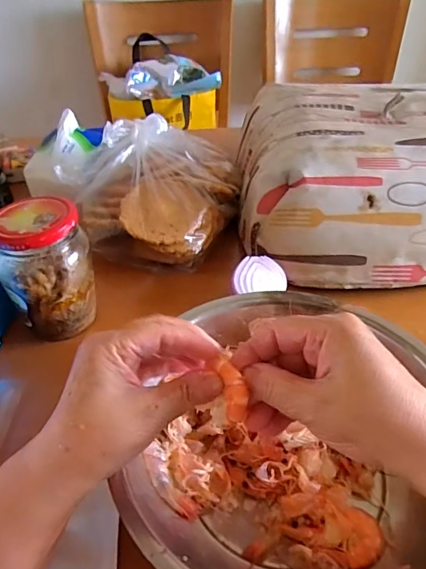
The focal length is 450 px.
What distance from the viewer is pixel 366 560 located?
0.996 feet

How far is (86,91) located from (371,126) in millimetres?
1237

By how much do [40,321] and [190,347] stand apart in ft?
0.775

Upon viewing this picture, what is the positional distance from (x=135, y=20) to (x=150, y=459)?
1.235 metres

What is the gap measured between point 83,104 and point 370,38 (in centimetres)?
92.3

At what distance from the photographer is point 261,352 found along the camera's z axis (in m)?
0.272

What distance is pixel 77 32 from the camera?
145.4cm

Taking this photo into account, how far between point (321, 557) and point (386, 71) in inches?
54.02

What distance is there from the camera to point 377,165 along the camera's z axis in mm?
508

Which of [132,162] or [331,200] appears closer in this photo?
[331,200]

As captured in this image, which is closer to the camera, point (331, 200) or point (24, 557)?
point (24, 557)

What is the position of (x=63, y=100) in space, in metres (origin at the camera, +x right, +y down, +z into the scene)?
(-0.505, -0.620, 1.527)

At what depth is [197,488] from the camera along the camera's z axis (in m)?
0.337

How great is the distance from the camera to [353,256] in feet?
1.661

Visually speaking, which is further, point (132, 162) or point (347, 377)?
point (132, 162)

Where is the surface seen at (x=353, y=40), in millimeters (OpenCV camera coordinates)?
(403, -702, 1328)

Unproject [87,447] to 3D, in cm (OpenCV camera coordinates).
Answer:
(-6.8, 8.8, 23.9)

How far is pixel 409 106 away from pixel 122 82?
814mm

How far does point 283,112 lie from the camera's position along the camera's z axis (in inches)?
24.26

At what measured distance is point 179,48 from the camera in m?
1.307

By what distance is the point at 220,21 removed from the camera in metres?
1.254

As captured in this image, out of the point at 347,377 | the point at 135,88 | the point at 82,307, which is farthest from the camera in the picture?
the point at 135,88

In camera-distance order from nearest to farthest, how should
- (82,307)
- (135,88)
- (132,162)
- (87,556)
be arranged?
1. (87,556)
2. (82,307)
3. (132,162)
4. (135,88)
